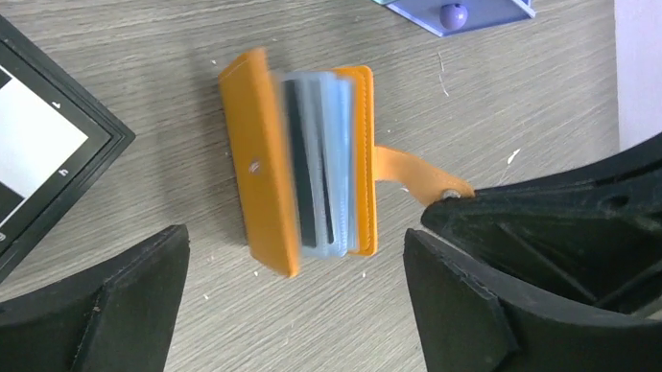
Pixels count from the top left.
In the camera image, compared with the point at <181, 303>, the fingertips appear higher.
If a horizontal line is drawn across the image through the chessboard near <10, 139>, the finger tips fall below it.
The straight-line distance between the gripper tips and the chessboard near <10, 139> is 4.9in.
